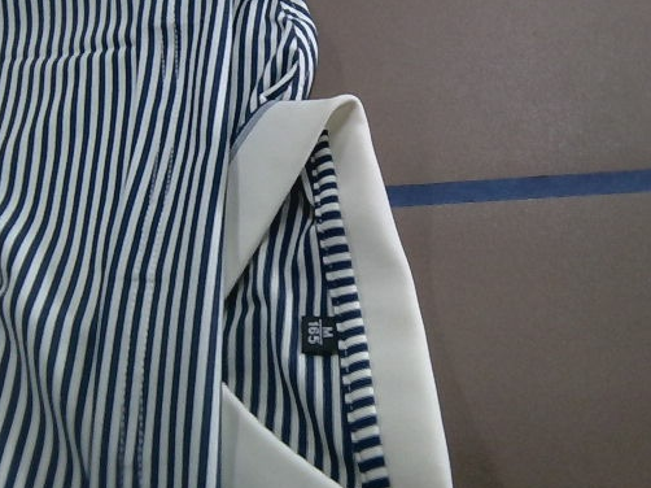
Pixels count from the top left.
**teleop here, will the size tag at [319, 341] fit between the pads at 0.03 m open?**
yes

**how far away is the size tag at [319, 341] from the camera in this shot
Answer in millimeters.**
221 mm

